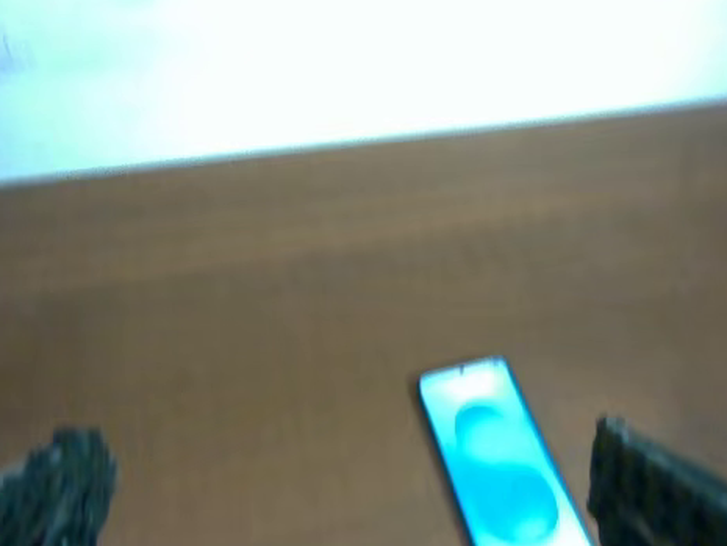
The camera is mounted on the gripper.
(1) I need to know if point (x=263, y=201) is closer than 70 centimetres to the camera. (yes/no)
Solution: Yes
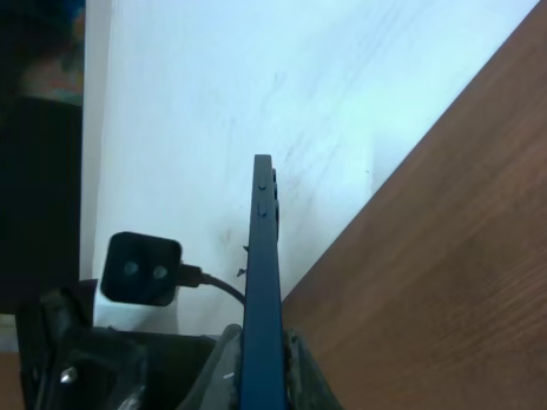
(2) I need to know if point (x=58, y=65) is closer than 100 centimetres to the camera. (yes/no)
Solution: No
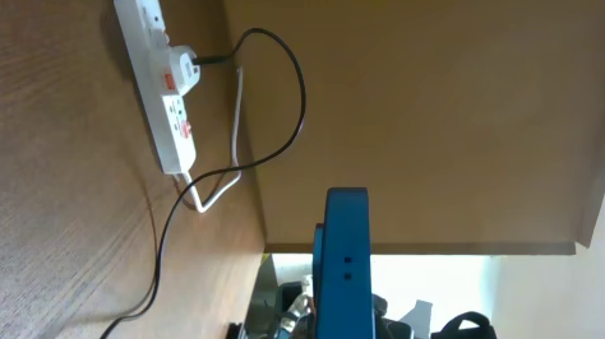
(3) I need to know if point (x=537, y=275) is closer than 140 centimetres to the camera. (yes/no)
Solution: No
